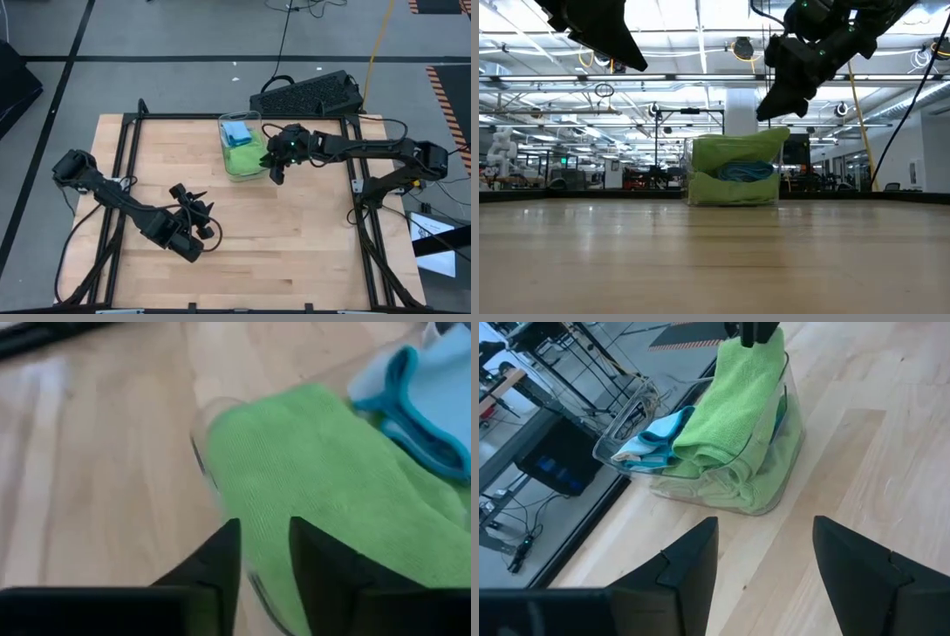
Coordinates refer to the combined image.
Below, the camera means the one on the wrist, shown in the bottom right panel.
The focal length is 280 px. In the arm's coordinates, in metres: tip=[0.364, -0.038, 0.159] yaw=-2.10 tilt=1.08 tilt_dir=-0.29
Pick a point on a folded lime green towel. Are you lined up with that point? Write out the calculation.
Folded lime green towel: at (729, 400)
Spot straight below the gripper: (836, 624)
Gap right in the picture ≈ -0.058 m
Gap up in the picture ≈ 0.213 m
Picture right, in the arm's axes = (cos(yaw), sin(yaw)) = (cos(-2.10), sin(-2.10)) = (-0.505, -0.863)
Picture up, in the arm's axes = (-sin(yaw), cos(yaw)) = (0.863, -0.505)
Move = gap right × picture right + gap up × picture up = -0.058 × (-0.505, -0.863) + 0.213 × (0.863, -0.505) = (0.213, -0.058) m
New position = tip + move = (0.364, -0.038) + (0.213, -0.058) = (0.577, -0.096) m
Distance to move = √(0.213² + (-0.058)²) = 0.221 m
Lined up (within 0.02 m)? 0.221 ≥ 0.02, so no
